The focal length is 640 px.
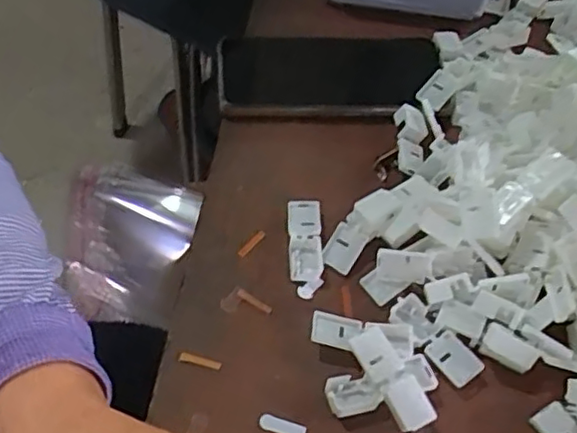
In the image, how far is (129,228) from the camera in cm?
89.7

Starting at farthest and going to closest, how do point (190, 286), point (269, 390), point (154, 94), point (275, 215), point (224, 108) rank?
point (154, 94)
point (224, 108)
point (275, 215)
point (190, 286)
point (269, 390)

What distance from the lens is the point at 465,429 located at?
33.0cm

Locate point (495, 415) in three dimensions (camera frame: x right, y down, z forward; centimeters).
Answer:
(10.9, 10.6, 33.9)

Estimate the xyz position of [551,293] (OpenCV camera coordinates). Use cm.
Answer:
(14.7, 4.4, 36.6)

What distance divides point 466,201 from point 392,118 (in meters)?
0.115

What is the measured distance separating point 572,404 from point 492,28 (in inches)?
12.98

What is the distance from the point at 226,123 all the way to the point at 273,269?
0.125m

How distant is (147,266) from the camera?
90.1 centimetres

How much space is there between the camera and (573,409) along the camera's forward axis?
1.060 feet

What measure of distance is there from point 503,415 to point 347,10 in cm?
36.9

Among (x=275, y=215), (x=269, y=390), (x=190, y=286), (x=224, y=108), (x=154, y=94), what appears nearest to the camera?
(x=269, y=390)

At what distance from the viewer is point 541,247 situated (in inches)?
15.01

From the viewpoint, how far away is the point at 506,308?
0.354 meters

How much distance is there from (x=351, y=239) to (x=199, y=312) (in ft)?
0.339

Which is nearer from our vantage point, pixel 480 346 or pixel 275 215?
pixel 480 346

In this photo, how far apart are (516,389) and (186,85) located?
2.994 feet

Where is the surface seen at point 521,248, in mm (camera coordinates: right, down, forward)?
(139, 20, 392)

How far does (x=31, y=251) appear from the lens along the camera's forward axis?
0.294 meters

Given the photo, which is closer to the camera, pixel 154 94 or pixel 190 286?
pixel 190 286

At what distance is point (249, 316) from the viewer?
0.357 m

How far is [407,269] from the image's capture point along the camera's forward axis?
37.2cm

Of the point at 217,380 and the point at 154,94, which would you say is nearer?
the point at 217,380
